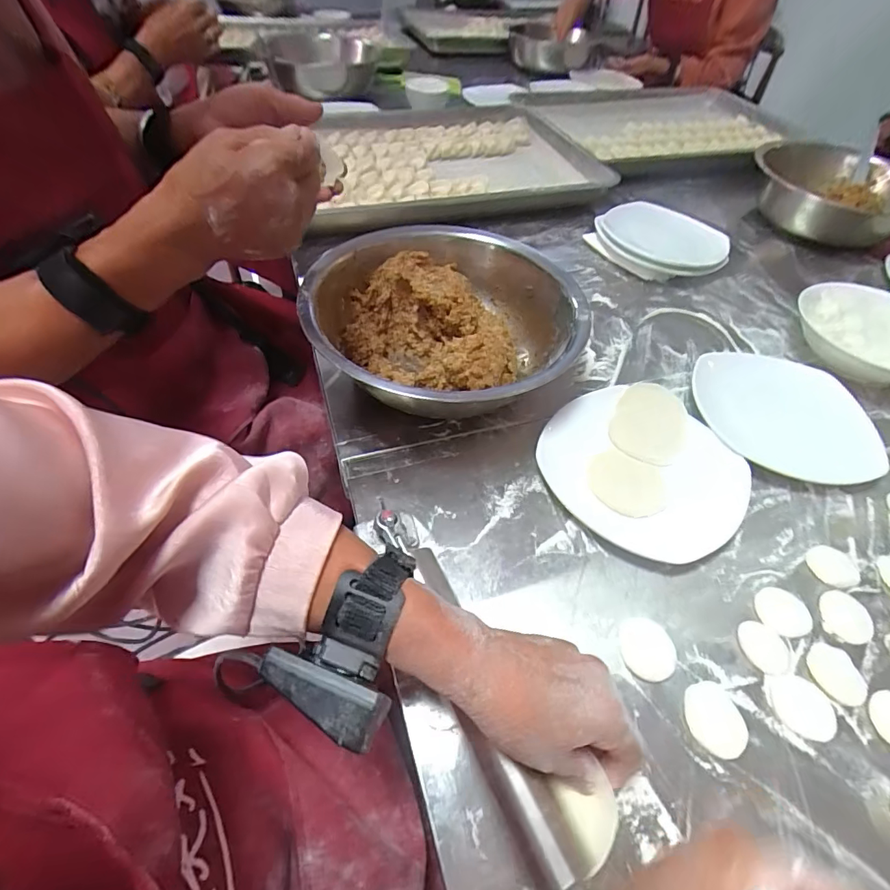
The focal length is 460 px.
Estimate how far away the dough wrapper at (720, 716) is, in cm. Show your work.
Opposite edges: (693, 684), (736, 759)
True span ≈ 6.0 cm
Span in pixels = sqrt((736 - 693)^2 + (759 - 684)^2) = 86 px
Distance = focal length * true span / span in pixels = 460 * 6.0 / 86 = 32.1 cm
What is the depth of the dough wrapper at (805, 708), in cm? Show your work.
Opposite edges: (767, 677), (834, 737)
True span ≈ 6.4 cm
Span in pixels = sqrt((834 - 767)^2 + (737 - 677)^2) = 90 px
Distance = focal length * true span / span in pixels = 460 * 6.4 / 90 = 32.7 cm
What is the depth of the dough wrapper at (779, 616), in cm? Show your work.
Opposite edges: (755, 594), (811, 631)
True span ≈ 5.4 cm
Span in pixels = sqrt((811 - 755)^2 + (631 - 594)^2) = 67 px
Distance = focal length * true span / span in pixels = 460 * 5.4 / 67 = 37.1 cm
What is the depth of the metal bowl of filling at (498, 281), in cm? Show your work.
Opposite edges: (299, 321), (591, 321)
True span ≈ 31.8 cm
Span in pixels = 591 - 299 = 292 px
Distance = focal length * true span / span in pixels = 460 * 31.8 / 292 = 50.1 cm
